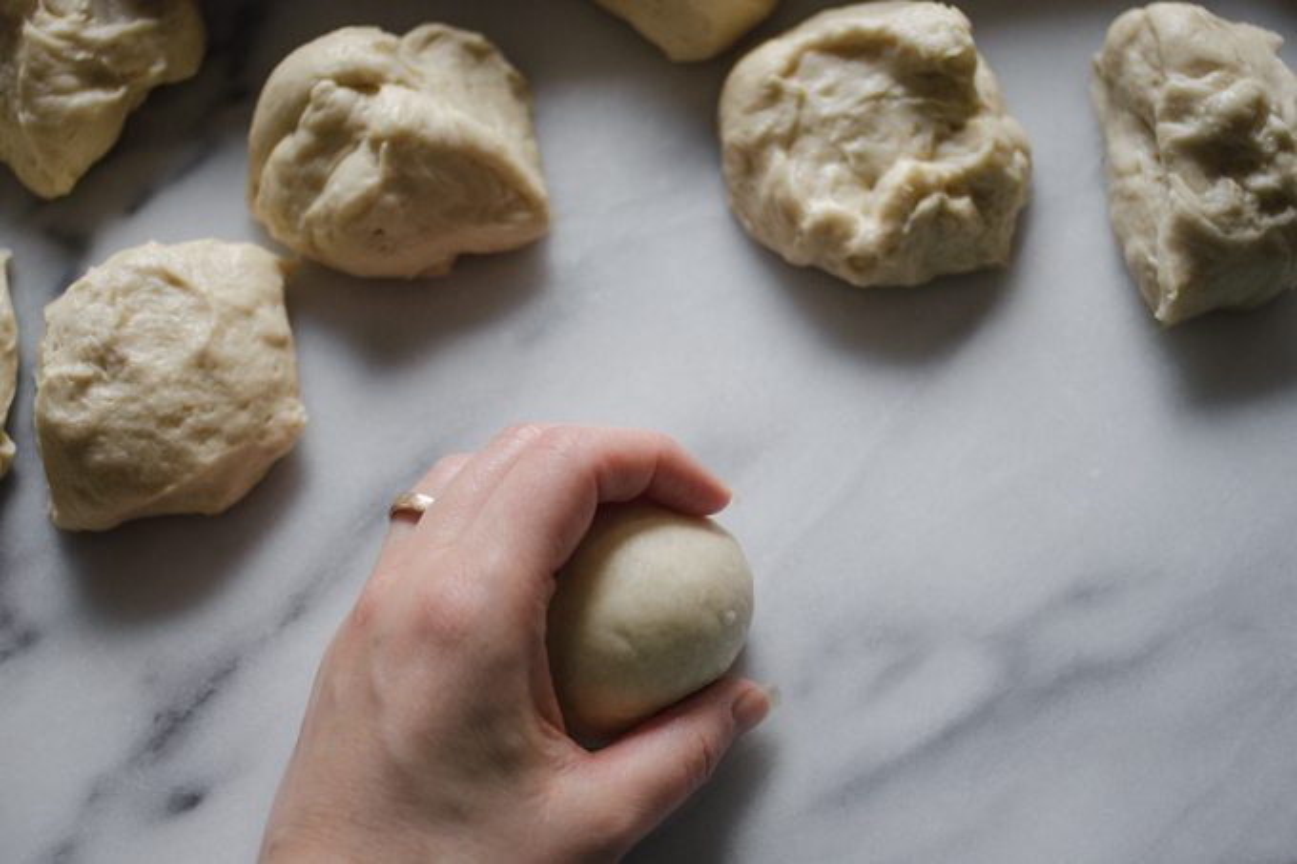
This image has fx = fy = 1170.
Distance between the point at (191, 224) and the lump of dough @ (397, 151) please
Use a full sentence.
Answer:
Measured in 3D, the distance from the point at (191, 224) to the lump of dough @ (397, 151) is 3.1 inches.
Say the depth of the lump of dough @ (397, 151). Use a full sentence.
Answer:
The lump of dough @ (397, 151) sits 12.3 inches from the camera.
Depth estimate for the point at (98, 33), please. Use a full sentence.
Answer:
The camera sees the point at (98, 33) at a depth of 13.1 inches.
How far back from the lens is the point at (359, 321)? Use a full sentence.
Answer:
Measured from the camera, the point at (359, 321) is 13.4 inches away.
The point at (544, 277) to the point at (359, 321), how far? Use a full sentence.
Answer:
The vector from the point at (544, 277) to the point at (359, 321) has a length of 2.2 inches.
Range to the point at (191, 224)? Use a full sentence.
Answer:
The camera sees the point at (191, 224) at a depth of 13.8 inches.
